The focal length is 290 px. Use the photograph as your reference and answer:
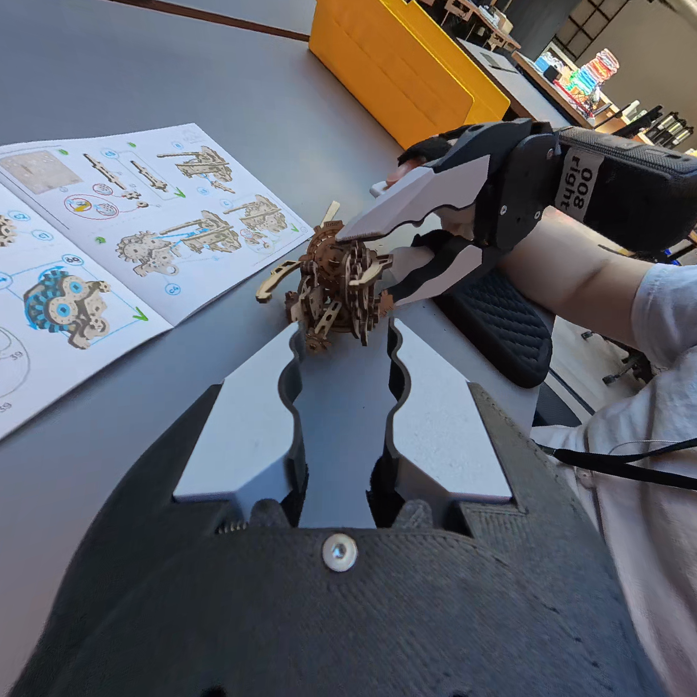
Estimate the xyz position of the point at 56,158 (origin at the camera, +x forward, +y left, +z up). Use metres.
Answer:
(0.181, 0.181, 0.118)

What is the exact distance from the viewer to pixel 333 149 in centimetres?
35.1

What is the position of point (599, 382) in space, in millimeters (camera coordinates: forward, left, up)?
(2101, -1806, -244)

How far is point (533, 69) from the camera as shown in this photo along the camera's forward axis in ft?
6.566

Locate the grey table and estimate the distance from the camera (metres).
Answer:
[113,75], 0.238 metres

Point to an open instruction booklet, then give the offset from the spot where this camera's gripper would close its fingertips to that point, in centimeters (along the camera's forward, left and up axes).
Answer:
(113,233), offset (2.4, 14.1, 5.5)

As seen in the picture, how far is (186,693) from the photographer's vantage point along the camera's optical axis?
0.037 meters

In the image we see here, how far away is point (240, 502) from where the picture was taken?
0.208 feet

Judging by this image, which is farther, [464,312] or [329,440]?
[464,312]

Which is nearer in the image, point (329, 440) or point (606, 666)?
point (606, 666)

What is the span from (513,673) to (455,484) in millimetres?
29

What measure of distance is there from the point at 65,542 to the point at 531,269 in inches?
18.72

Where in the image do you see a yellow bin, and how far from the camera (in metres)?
(396, 68), 0.397 metres

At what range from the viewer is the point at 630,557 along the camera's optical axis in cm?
24.5

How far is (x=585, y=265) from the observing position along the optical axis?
0.363 meters

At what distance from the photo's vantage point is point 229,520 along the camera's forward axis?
6.3cm

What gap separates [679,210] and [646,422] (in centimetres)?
27.2

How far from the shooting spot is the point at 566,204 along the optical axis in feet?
0.656

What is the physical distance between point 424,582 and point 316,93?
0.524 meters

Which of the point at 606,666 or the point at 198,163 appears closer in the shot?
the point at 606,666
